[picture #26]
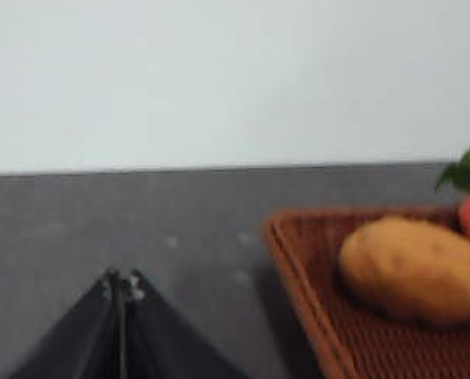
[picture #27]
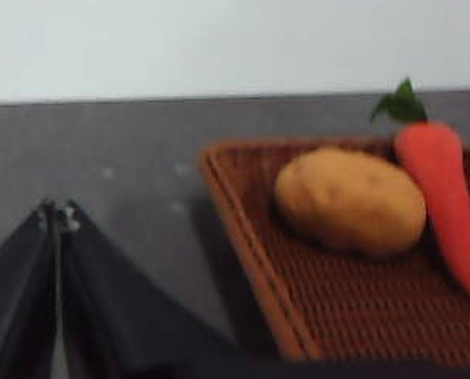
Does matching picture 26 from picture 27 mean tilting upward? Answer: Yes.
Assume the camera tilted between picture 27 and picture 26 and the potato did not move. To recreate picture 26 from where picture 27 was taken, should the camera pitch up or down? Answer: Up.
